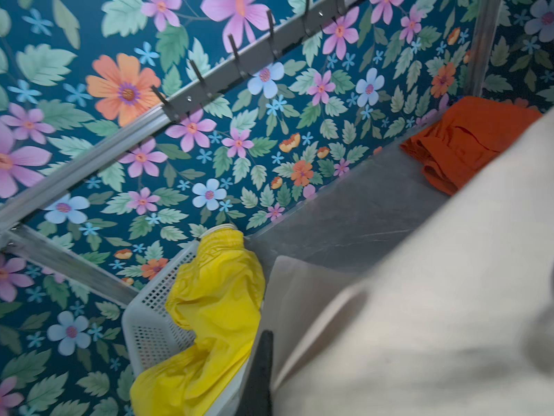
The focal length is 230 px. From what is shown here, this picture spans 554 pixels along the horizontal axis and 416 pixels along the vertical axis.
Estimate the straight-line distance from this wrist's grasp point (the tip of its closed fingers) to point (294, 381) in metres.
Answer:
0.029

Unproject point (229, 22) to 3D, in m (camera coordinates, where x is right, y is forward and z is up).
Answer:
(-0.087, 0.429, 0.318)

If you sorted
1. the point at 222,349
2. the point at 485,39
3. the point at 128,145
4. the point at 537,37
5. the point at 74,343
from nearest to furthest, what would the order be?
the point at 222,349 → the point at 128,145 → the point at 74,343 → the point at 537,37 → the point at 485,39

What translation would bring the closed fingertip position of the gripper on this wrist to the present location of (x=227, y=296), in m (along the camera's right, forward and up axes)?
(-0.090, 0.334, -0.102)

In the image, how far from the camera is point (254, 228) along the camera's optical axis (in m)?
0.729

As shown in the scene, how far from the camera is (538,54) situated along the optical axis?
581mm

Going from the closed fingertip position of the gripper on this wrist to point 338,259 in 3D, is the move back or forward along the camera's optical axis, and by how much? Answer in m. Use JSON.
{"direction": "forward", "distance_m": 0.462}

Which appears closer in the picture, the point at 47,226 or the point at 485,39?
the point at 47,226

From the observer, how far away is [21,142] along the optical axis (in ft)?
1.334

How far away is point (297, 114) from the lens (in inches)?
22.98

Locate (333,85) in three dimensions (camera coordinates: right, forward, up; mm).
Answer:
(139, 580, 285)

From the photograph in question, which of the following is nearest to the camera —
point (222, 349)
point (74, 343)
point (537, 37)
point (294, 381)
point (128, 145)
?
point (294, 381)

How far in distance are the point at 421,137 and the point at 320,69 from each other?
1.054 feet

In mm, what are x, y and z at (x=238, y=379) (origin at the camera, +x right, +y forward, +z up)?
(-63, 378, -264)

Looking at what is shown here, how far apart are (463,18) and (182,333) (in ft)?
3.462

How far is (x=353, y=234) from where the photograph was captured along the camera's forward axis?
582 mm

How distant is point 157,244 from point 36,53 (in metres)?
0.419

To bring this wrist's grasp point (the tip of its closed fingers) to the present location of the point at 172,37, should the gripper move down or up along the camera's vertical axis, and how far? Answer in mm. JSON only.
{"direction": "up", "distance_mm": 331}

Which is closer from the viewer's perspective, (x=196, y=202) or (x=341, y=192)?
(x=196, y=202)

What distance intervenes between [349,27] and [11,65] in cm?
61.3

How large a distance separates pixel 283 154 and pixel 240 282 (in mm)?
337

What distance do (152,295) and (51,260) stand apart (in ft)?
0.740

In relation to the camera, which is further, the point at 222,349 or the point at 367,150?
the point at 367,150

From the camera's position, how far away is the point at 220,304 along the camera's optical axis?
0.424 metres

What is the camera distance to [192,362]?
0.468 meters

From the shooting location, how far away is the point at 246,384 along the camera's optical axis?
0.066 metres

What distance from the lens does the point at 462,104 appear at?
2.151 ft
